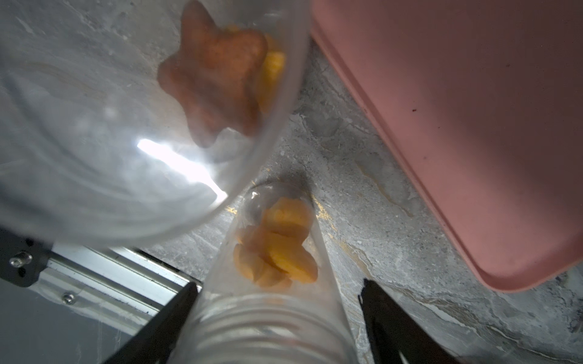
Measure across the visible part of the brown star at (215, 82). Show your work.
True size: about 4.3 cm
Edge pixels: (192, 137), (238, 31)
Size in pixels = sqrt((238 - 192)^2 + (137 - 31)^2) = 116 px
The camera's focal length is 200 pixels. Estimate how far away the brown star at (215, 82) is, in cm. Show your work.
Distance from the camera = focal length * true size / size in pixels = 200 * 4.3 / 116 = 7.4 cm
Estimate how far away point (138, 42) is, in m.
0.137
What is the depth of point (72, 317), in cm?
20.0
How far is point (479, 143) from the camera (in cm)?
14.8
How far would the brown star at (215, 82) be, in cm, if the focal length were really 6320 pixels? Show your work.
Distance from the camera = focal length * true size / size in pixels = 6320 * 4.3 / 116 = 234.3 cm
